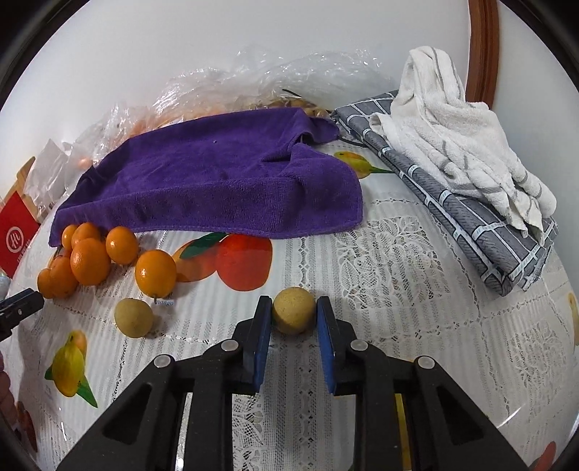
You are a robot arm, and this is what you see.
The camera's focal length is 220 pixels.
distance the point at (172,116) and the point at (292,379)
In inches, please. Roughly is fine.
About 17 in.
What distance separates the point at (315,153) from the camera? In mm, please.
About 179 mm.
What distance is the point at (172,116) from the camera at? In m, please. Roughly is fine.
About 0.32 m.
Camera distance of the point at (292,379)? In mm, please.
About 101 mm.
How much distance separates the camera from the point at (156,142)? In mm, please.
About 297 mm.
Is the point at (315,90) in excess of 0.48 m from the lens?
No.
